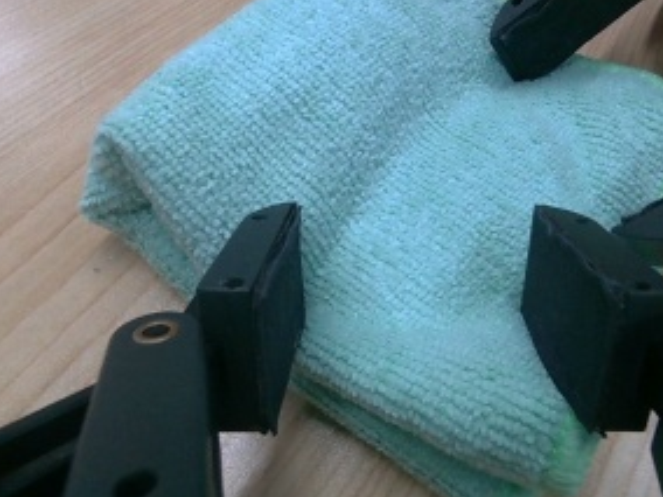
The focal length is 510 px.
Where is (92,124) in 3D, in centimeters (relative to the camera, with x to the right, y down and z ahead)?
(-6.4, -3.3, 14.4)

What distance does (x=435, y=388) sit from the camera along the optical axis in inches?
3.17

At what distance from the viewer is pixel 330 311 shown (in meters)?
0.097

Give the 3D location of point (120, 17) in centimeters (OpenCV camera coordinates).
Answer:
(-6.5, -7.2, 16.5)

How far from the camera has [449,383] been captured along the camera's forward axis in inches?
3.17

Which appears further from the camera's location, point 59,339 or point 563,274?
point 59,339

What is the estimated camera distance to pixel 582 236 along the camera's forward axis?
0.259 ft

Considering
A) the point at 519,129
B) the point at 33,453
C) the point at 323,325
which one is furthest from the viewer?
the point at 519,129

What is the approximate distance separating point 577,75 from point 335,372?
10.9 centimetres

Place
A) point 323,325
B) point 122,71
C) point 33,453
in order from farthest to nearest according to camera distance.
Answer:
point 122,71 → point 323,325 → point 33,453

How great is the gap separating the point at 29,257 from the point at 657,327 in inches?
5.06

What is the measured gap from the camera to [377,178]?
0.109 m

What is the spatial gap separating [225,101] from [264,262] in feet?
0.130

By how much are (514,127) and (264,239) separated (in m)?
0.072

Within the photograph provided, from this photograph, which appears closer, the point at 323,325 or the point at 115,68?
the point at 323,325

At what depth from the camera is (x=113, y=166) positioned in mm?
104

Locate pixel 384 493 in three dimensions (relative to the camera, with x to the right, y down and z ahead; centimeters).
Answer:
(1.0, 4.8, 9.8)

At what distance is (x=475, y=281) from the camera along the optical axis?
9.9 cm

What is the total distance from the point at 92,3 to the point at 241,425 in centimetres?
15.2

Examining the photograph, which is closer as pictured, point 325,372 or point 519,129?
point 325,372

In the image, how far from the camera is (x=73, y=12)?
0.166 meters

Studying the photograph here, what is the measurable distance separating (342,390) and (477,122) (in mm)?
73

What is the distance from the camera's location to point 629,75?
131 mm
